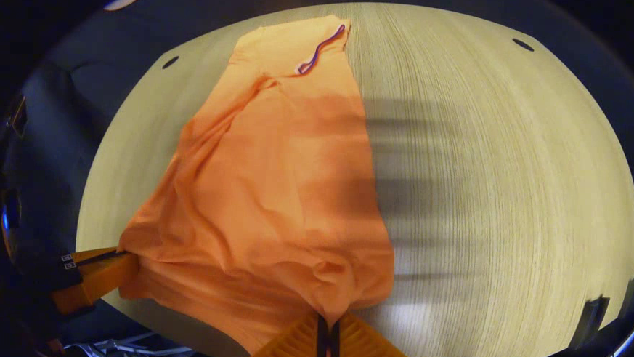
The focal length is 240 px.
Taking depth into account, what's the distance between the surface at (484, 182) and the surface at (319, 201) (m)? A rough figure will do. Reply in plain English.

Roughly 0.16 meters in a straight line.

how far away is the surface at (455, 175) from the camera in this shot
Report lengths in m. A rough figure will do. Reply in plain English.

The camera is 0.19 meters from the surface at (455, 175).

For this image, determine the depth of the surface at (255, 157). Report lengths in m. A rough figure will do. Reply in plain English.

I'd say 0.23 meters.

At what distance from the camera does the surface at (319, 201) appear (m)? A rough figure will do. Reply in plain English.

Around 0.19 meters.

